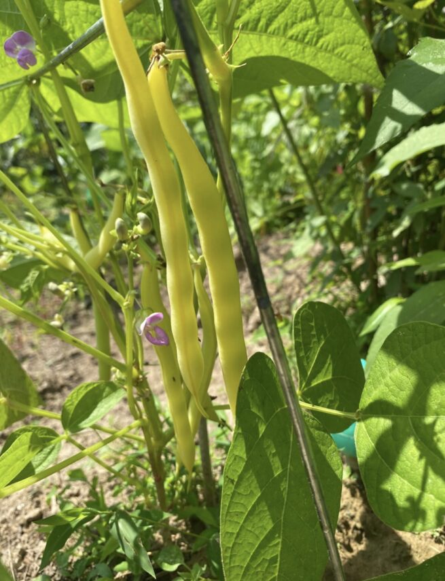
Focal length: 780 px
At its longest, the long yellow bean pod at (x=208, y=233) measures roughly 16 centimeters.
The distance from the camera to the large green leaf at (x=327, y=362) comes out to 42 centimeters.
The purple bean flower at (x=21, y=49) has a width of 2 centimeters.
